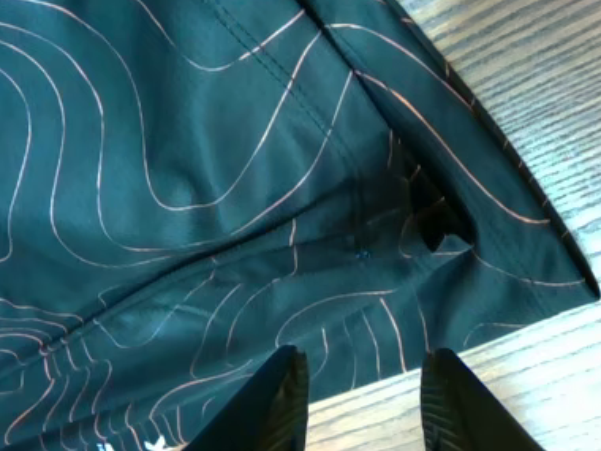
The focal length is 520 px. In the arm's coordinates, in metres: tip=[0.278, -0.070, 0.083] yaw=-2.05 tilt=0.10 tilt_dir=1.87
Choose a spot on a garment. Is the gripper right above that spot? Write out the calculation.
Garment: at (196, 174)
Where the gripper would land: (381, 171)
Gap right in the image ≈ -0.059 m
Gap up in the image ≈ 0.000 m
Image right, in the arm's axes = (cos(yaw), sin(yaw)) = (cos(-2.05), sin(-2.05)) = (-0.461, -0.887)
Image up, in the arm's axes = (-sin(yaw), cos(yaw)) = (0.887, -0.461)
Move = gap right * image right + gap up * image up = -0.059 * (-0.461, -0.887) + 0.000 * (0.887, -0.461) = (0.027, 0.052) m
New position = tip + move = (0.278, -0.070) + (0.027, 0.052) = (0.305, -0.018) m
Length of the move = sqrt(0.027^2 + 0.052^2) = 0.059 m
Lined up (within 0.02 m)? 0.059 >= 0.02, so no
